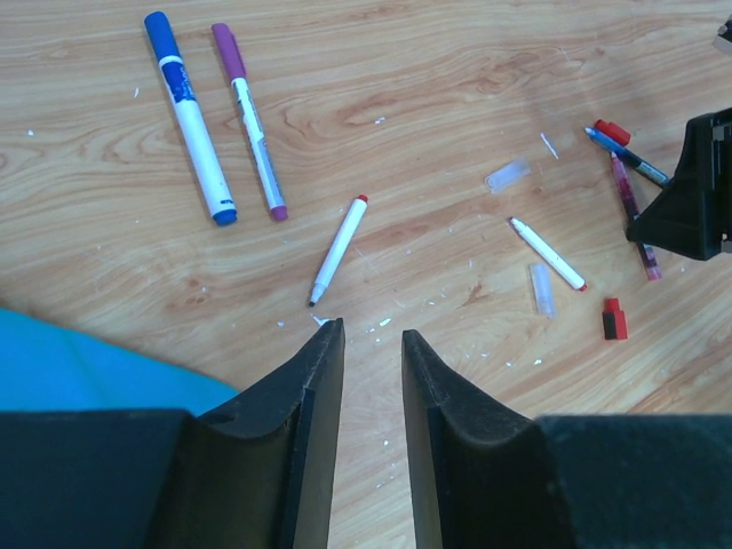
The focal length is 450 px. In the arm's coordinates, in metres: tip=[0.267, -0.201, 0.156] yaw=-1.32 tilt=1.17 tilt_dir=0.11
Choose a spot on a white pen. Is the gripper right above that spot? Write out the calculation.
White pen: pixel (542, 248)
Going straight down, the gripper lands at: (302, 364)
Gap right in the picture ≈ 0.182 m
Gap up in the picture ≈ 0.099 m
Picture right, in the arm's axes = (cos(yaw), sin(yaw)) = (cos(-1.32), sin(-1.32)) = (0.248, -0.969)
Picture up, in the arm's axes = (-sin(yaw), cos(yaw)) = (0.969, 0.248)
Move = gap right × picture right + gap up × picture up = 0.182 × (0.248, -0.969) + 0.099 × (0.969, 0.248) = (0.141, -0.152) m
Goal = tip + move = (0.267, -0.201) + (0.141, -0.152) = (0.408, -0.353) m
Distance to move = √(0.141² + (-0.152)²) = 0.207 m
Lined up (within 0.02 m)? 0.207 ≥ 0.02, so no
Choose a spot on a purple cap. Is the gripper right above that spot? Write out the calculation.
Purple cap: pixel (224, 39)
Going straight down, the gripper lands at: (302, 364)
Gap right in the picture ≈ -0.071 m
Gap up in the picture ≈ 0.211 m
Picture right, in the arm's axes = (cos(yaw), sin(yaw)) = (cos(-1.32), sin(-1.32)) = (0.248, -0.969)
Picture up, in the arm's axes = (-sin(yaw), cos(yaw)) = (0.969, 0.248)
Move = gap right × picture right + gap up × picture up = -0.071 × (0.248, -0.969) + 0.211 × (0.969, 0.248) = (0.187, 0.121) m
Goal = tip + move = (0.267, -0.201) + (0.187, 0.121) = (0.454, -0.080) m
Distance to move = √(0.187² + 0.121²) = 0.223 m
Lined up (within 0.02 m)? 0.223 ≥ 0.02, so no
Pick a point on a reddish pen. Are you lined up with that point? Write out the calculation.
Reddish pen: pixel (646, 252)
Going straight down, the gripper lands at: (302, 364)
Gap right in the picture ≈ 0.293 m
Gap up in the picture ≈ 0.111 m
Picture right, in the arm's axes = (cos(yaw), sin(yaw)) = (cos(-1.32), sin(-1.32)) = (0.248, -0.969)
Picture up, in the arm's axes = (-sin(yaw), cos(yaw)) = (0.969, 0.248)
Move = gap right × picture right + gap up × picture up = 0.293 × (0.248, -0.969) + 0.111 × (0.969, 0.248) = (0.180, -0.256) m
Goal = tip + move = (0.267, -0.201) + (0.180, -0.256) = (0.447, -0.457) m
Distance to move = √(0.180² + (-0.256)²) = 0.313 m
Lined up (within 0.02 m)? 0.313 ≥ 0.02, so no
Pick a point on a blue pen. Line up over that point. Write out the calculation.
Blue pen: pixel (207, 166)
Going straight down, the gripper lands at: (302, 364)
Gap right in the picture ≈ -0.069 m
Gap up in the picture ≈ 0.116 m
Picture right, in the arm's axes = (cos(yaw), sin(yaw)) = (cos(-1.32), sin(-1.32)) = (0.248, -0.969)
Picture up, in the arm's axes = (-sin(yaw), cos(yaw)) = (0.969, 0.248)
Move = gap right × picture right + gap up × picture up = -0.069 × (0.248, -0.969) + 0.116 × (0.969, 0.248) = (0.095, 0.096) m
Goal = tip + move = (0.267, -0.201) + (0.095, 0.096) = (0.362, -0.105) m
Distance to move = √(0.095² + 0.096²) = 0.135 m
Lined up already (within 0.02 m)? 0.135 ≥ 0.02, so no
